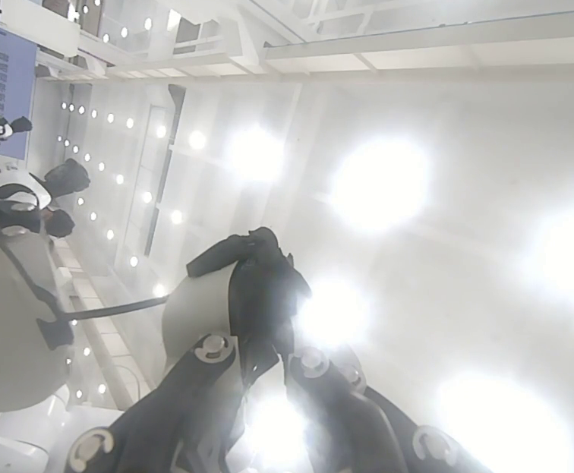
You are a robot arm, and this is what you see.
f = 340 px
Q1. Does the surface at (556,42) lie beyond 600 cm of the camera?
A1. No.

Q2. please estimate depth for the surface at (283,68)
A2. Around 526.1 cm.

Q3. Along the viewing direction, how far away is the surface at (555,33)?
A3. Around 321.9 cm.

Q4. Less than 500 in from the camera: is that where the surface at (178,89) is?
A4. Yes.

